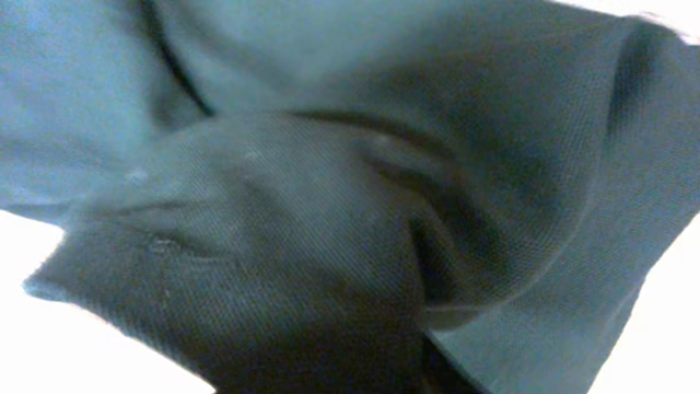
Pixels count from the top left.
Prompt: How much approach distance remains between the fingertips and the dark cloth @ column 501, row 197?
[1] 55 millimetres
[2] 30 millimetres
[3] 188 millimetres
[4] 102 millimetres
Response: 2

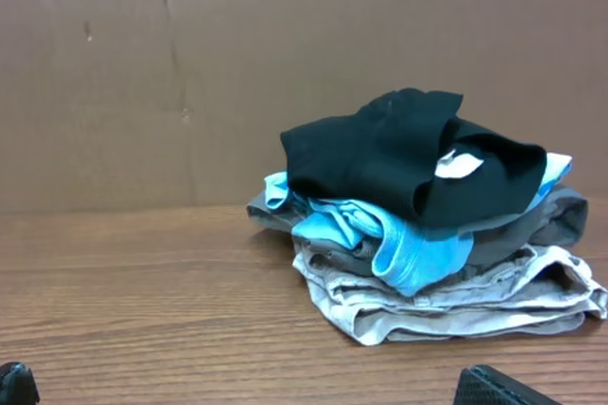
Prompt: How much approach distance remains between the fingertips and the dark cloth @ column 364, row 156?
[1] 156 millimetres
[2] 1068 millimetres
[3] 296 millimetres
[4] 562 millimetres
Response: 3

